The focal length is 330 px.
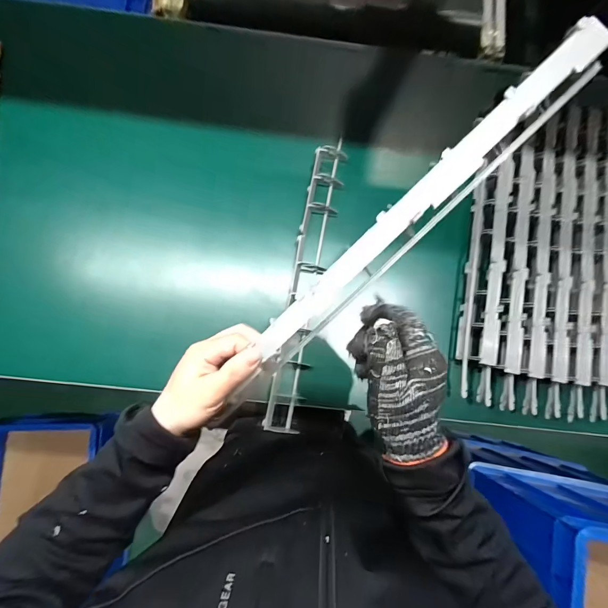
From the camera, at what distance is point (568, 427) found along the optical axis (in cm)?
47.1

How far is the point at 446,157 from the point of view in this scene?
9.93 inches

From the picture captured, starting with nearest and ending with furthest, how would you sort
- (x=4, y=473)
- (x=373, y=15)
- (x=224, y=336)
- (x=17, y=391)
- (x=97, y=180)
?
1. (x=224, y=336)
2. (x=97, y=180)
3. (x=373, y=15)
4. (x=4, y=473)
5. (x=17, y=391)

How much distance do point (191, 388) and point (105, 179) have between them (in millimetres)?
436

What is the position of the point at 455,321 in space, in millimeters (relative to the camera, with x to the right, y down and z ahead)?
(231, 26, 508)

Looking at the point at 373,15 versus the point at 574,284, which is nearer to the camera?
the point at 574,284

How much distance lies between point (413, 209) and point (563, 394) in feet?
1.33

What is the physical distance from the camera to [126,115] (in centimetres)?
61.1

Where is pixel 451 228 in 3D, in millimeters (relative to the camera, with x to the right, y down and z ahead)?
(236, -121, 532)

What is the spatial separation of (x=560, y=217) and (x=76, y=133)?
76.5cm

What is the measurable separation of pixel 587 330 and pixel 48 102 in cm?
89.5

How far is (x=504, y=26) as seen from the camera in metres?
0.59

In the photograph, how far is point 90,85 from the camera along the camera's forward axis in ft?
1.87

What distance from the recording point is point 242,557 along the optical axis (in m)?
0.21

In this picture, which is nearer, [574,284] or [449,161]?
[449,161]

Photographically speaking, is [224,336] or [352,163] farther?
[352,163]

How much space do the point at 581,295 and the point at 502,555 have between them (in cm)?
37.7

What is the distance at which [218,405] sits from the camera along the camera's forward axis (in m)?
0.29

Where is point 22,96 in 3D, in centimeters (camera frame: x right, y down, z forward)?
(-44.7, -32.9, 52.9)

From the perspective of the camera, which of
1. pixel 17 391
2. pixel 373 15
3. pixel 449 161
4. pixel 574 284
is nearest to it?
pixel 449 161

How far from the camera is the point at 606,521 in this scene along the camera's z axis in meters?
0.53

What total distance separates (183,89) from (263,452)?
692 millimetres

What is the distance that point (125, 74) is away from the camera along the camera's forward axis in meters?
0.59
